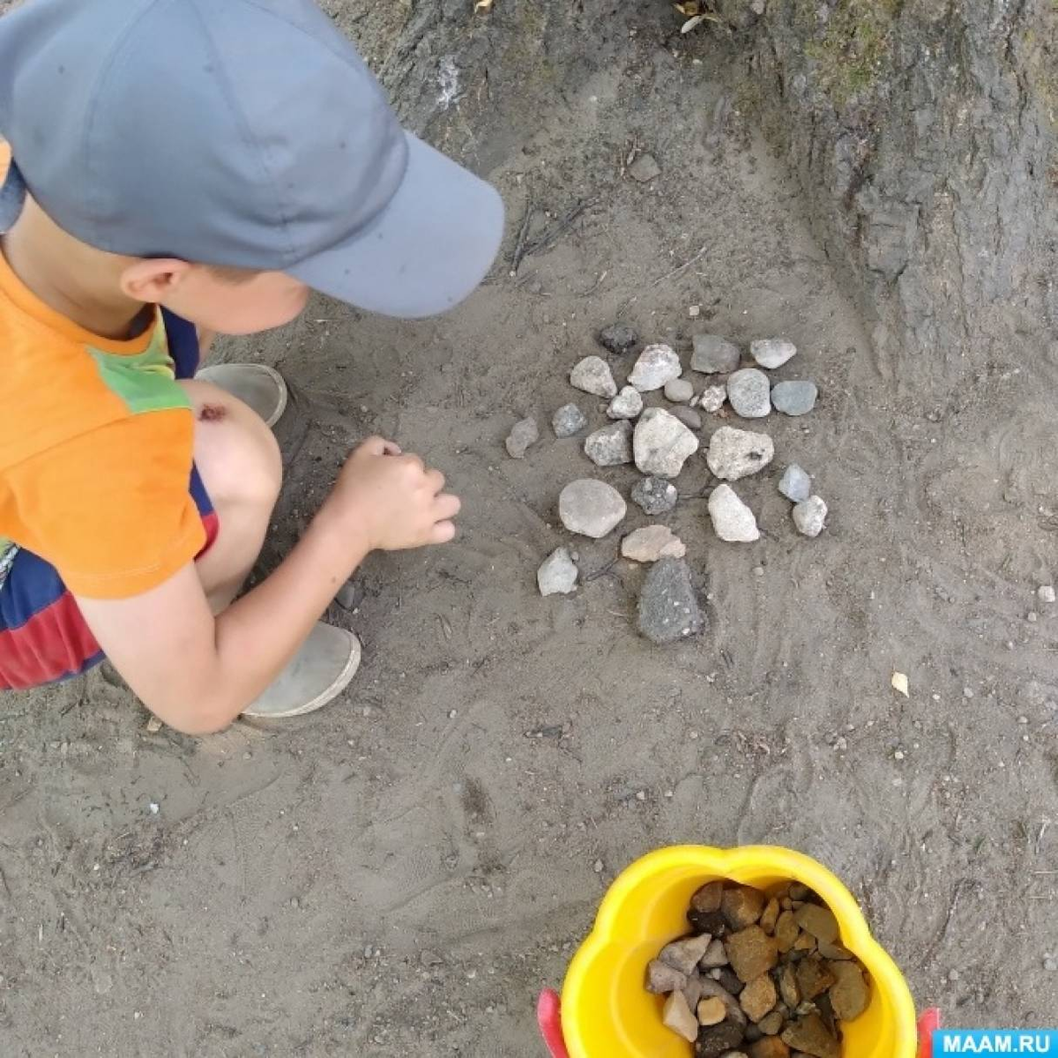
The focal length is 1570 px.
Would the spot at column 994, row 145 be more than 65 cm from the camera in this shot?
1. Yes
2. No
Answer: 1.
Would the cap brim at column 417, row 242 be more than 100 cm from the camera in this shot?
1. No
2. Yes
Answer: 1.
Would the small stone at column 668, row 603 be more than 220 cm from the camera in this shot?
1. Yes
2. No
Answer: 2.
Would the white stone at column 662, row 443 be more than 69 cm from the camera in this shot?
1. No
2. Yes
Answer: 2.
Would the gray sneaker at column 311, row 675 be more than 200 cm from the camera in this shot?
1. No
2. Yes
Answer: 1.
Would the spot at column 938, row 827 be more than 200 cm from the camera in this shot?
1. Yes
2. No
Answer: 2.
